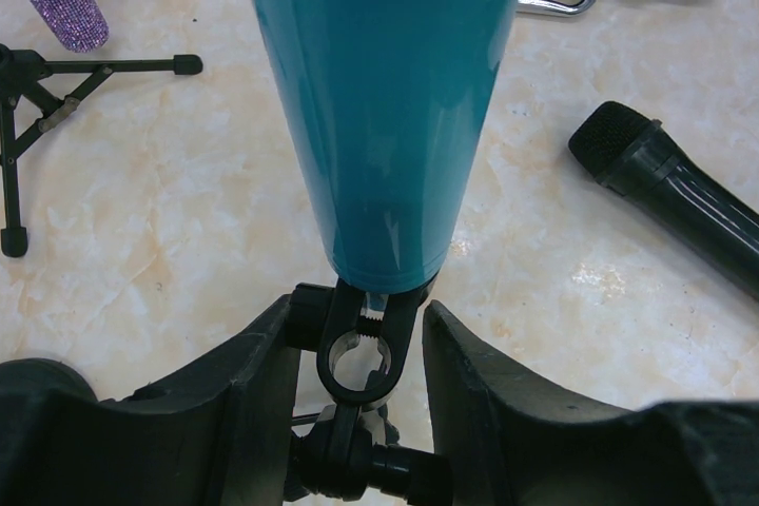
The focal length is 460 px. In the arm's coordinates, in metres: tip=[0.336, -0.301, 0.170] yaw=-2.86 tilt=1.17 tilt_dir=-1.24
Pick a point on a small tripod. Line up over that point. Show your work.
Small tripod: pixel (6, 74)
Spot straight below the gripper: (360, 312)
Offset right in the picture ≈ -0.238 m
Offset up in the picture ≈ 0.169 m
Picture right, in the arm's axes = (cos(yaw), sin(yaw)) = (cos(-2.86), sin(-2.86)) = (-0.961, -0.278)
Picture up, in the arm's axes = (-sin(yaw), cos(yaw)) = (0.278, -0.961)
Move = offset right × picture right + offset up × picture up = -0.238 × (-0.961, -0.278) + 0.169 × (0.278, -0.961) = (0.276, -0.096) m
Goal = tip + move = (0.336, -0.301) + (0.276, -0.096) = (0.612, -0.397) m
Length of the move = √(0.276² + (-0.096)²) = 0.292 m
Lined up already (within 0.02 m)? 0.292 ≥ 0.02, so no
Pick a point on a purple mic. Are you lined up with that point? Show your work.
Purple mic: pixel (75, 26)
Spot straight below the gripper: (360, 312)
Offset right in the picture ≈ -0.214 m
Offset up in the picture ≈ 0.221 m
Picture right, in the arm's axes = (cos(yaw), sin(yaw)) = (cos(-2.86), sin(-2.86)) = (-0.961, -0.278)
Picture up, in the arm's axes = (-sin(yaw), cos(yaw)) = (0.278, -0.961)
Move = offset right × picture right + offset up × picture up = -0.214 × (-0.961, -0.278) + 0.221 × (0.278, -0.961) = (0.267, -0.153) m
Goal = tip + move = (0.336, -0.301) + (0.267, -0.153) = (0.603, -0.454) m
Length of the move = √(0.267² + (-0.153)²) = 0.308 m
Lined up (within 0.02 m)? 0.308 ≥ 0.02, so no
